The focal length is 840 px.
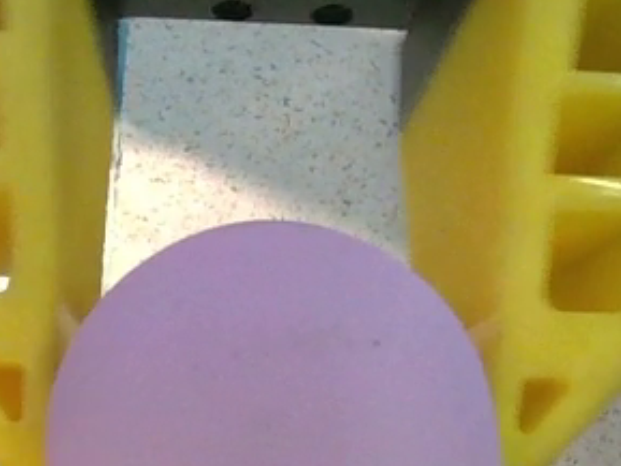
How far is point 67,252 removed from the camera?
8.4cm

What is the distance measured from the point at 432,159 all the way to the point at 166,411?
0.056 meters

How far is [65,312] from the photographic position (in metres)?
0.082

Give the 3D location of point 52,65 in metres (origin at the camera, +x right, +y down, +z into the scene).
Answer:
(-0.024, -0.016, 0.080)

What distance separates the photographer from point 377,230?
0.416m

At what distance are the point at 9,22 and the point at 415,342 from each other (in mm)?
47

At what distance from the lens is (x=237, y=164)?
43.3cm

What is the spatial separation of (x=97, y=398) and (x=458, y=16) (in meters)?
0.064

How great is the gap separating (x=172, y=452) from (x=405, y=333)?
2.2 centimetres

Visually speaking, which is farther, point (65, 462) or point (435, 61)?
point (435, 61)

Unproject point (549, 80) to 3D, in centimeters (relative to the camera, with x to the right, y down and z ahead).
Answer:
(2.3, -1.4, 8.2)

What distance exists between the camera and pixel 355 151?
438 mm

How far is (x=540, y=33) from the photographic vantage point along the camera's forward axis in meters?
0.082

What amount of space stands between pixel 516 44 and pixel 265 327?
0.122 ft

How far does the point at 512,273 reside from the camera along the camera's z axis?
82 millimetres

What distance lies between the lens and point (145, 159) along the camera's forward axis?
0.432 meters

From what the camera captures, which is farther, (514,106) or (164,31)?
(164,31)

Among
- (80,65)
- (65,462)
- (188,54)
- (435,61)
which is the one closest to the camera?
(65,462)

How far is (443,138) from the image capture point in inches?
4.21

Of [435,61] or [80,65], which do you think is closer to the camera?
[80,65]

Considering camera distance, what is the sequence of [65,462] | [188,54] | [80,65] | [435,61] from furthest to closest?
[188,54], [435,61], [80,65], [65,462]

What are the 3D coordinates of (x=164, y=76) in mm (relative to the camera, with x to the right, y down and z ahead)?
(-79, -84, 458)
